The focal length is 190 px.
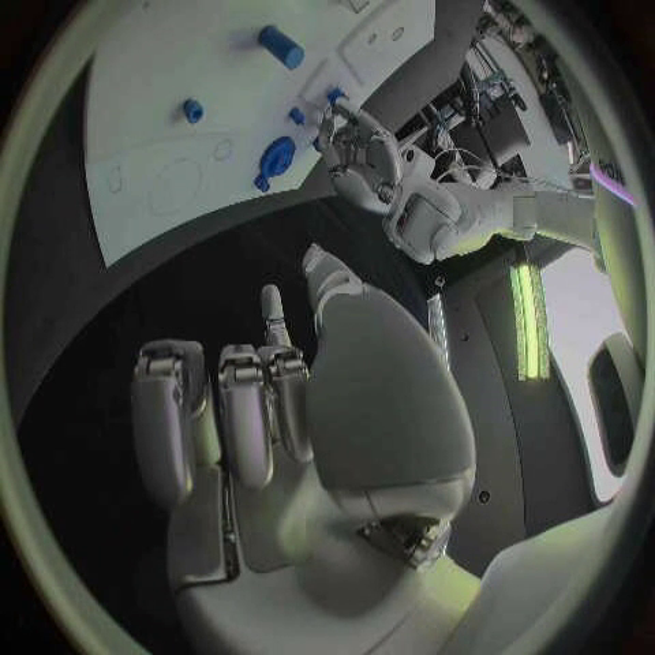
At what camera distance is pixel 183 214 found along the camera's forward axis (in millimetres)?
172

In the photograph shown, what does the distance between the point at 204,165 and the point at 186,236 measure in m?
0.122

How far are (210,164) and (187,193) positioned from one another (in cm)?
3.7

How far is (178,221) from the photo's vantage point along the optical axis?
17.1 cm

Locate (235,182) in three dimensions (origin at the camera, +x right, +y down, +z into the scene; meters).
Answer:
(-0.123, -0.163, 0.210)

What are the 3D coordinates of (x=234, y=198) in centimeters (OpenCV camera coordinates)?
(-13.7, -15.9, 23.8)

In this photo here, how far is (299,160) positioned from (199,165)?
0.683 feet

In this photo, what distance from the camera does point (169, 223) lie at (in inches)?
6.30

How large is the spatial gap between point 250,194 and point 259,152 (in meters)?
0.076

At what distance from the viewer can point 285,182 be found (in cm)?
32.4

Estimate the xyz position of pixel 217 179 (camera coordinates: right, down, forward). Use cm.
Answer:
(-13.1, -14.7, 17.8)

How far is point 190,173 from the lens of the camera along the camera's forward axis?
0.137 meters

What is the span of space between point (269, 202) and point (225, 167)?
0.207 metres

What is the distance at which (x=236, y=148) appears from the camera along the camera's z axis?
0.528 ft

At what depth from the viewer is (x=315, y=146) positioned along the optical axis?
271mm

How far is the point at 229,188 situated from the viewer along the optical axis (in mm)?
213

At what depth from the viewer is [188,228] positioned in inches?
8.82

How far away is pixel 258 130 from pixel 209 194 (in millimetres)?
89
